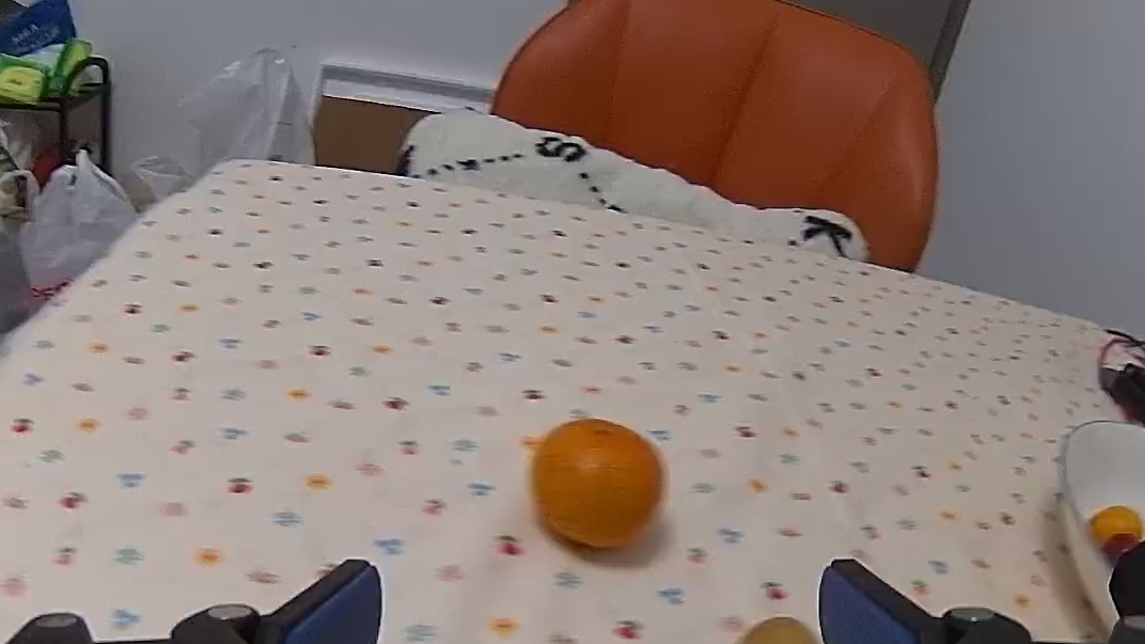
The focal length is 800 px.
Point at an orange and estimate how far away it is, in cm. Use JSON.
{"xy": [597, 476], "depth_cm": 23.9}
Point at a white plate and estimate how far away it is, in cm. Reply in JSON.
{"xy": [1107, 461], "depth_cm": 33.7}
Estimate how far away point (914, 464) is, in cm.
34.6
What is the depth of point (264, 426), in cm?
26.3
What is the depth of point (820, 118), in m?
0.790
